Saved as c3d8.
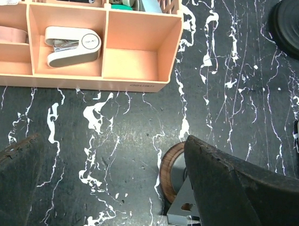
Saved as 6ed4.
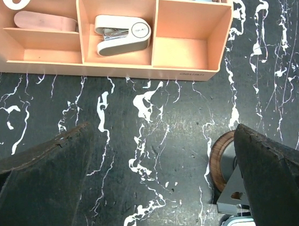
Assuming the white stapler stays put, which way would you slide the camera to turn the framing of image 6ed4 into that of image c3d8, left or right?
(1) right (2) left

1

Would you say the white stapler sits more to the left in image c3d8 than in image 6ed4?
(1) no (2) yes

2

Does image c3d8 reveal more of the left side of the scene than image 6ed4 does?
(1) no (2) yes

1

